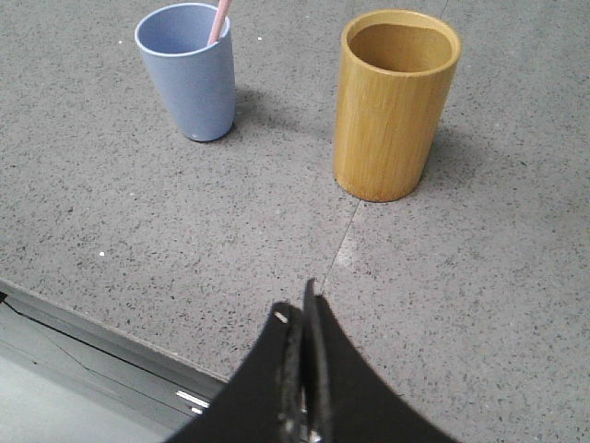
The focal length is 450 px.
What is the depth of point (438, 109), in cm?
33.1
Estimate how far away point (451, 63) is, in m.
0.30
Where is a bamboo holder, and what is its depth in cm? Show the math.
Position in the image: (400, 54)
Opposite edges: (339, 89), (438, 120)
Span in pixels = √((438 − 339)² + (120 − 89)²) = 104 px
Real span ≈ 7.7 cm
Distance from the camera = focal length × real span / span in pixels = 450 × 7.7 / 104 = 33.3 cm
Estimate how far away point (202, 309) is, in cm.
34.1
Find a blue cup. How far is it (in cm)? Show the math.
Position in the image: (191, 73)
Opposite edges: (150, 77), (234, 67)
Span in pixels = √((234 − 150)² + (77 − 67)²) = 85 px
Real span ≈ 7.1 cm
Distance from the camera = focal length × real span / span in pixels = 450 × 7.1 / 85 = 37.6 cm
